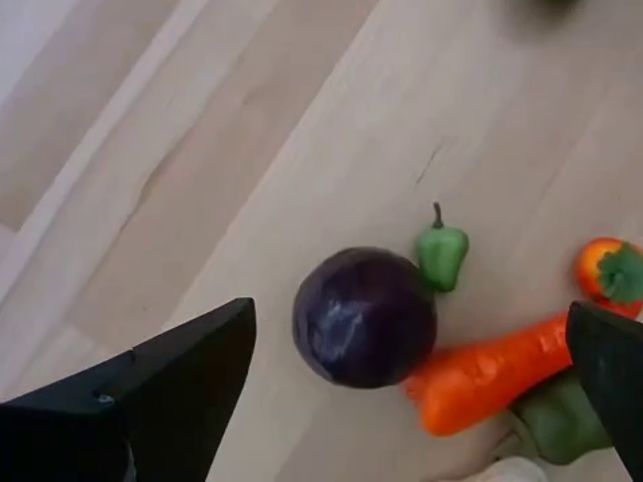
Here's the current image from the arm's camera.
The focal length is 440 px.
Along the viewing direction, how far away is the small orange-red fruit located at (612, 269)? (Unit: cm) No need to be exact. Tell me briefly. It's roughly 21 cm from the lens.
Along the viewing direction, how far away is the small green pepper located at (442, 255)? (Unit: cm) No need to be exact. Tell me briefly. The depth is 22 cm.
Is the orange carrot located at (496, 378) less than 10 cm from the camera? No
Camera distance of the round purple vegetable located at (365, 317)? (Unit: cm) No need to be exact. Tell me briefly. It's about 19 cm away.
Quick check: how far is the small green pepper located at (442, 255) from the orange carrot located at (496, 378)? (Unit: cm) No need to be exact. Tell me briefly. Estimated: 7 cm.
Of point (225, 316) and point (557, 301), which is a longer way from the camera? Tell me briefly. Point (557, 301) is deeper.
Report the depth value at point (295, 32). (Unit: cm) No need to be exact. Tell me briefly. Estimated at 25 cm.
